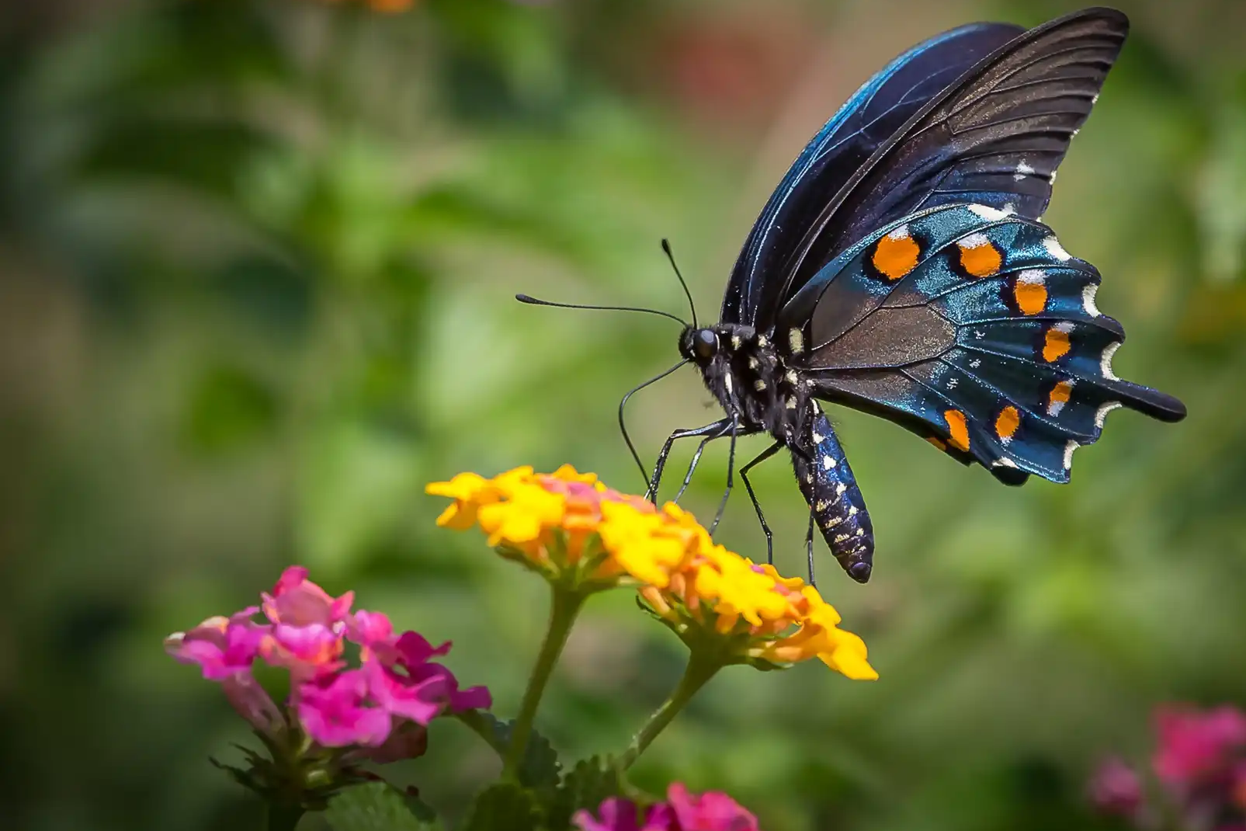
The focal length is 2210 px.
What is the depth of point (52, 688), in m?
0.31
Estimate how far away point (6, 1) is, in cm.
34.6
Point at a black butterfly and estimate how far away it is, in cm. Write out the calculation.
Position in the image: (926, 276)
Edges: (769, 558), (1074, 13)
Size in the image = sqrt((1074 - 769)^2 + (558 - 13)^2) = 625 px
Actual size ≈ 6.5 cm
Depth = focal length * actual size / size in the image = 2210 * 6.5 / 625 = 23.0 cm
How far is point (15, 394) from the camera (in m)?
0.34
